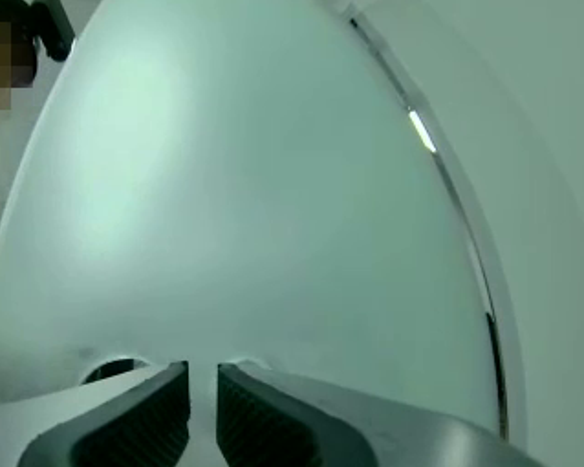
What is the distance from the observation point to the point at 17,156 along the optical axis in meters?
2.266

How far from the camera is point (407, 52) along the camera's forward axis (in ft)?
2.776

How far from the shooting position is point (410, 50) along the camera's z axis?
0.837m

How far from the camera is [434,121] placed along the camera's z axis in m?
0.783

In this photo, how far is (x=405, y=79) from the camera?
0.860m
